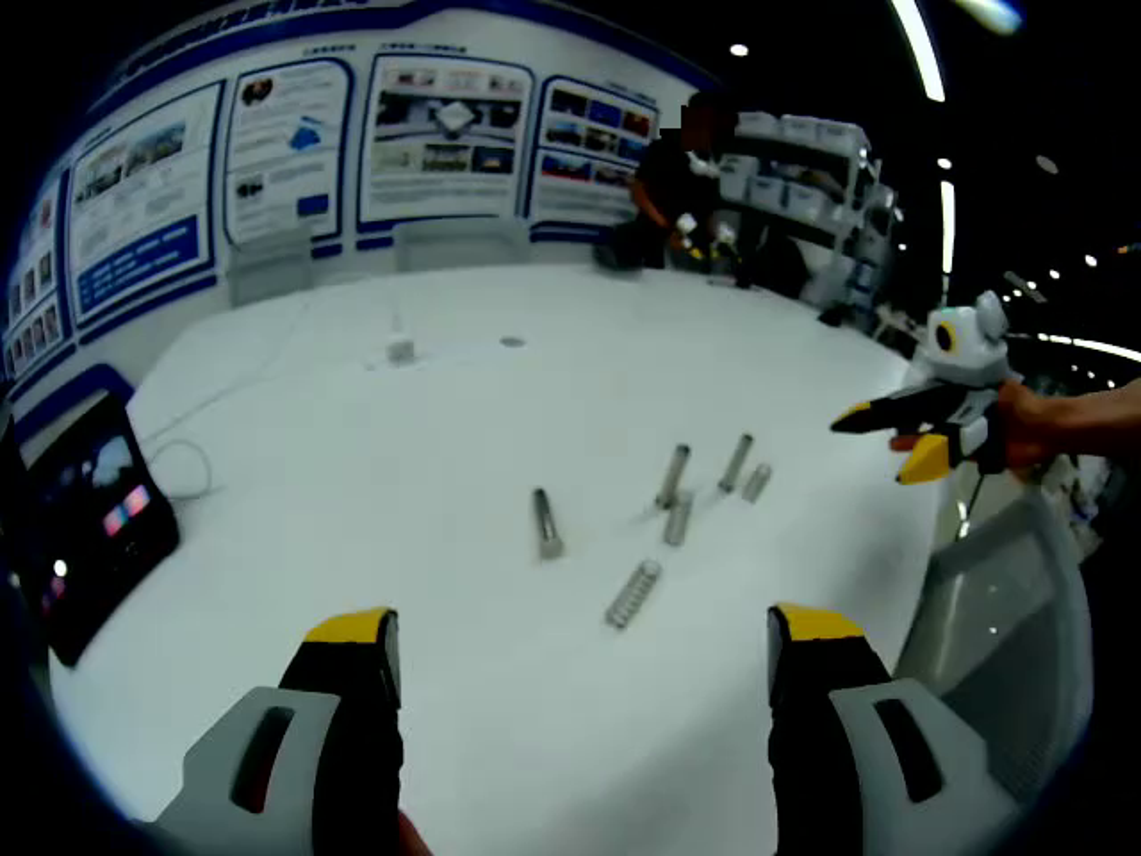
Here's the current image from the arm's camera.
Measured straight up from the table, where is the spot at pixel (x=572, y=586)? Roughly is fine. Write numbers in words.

Zero centimetres.

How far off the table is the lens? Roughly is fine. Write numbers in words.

Twenty-one centimetres.

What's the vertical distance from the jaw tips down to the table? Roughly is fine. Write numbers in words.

Ten centimetres.

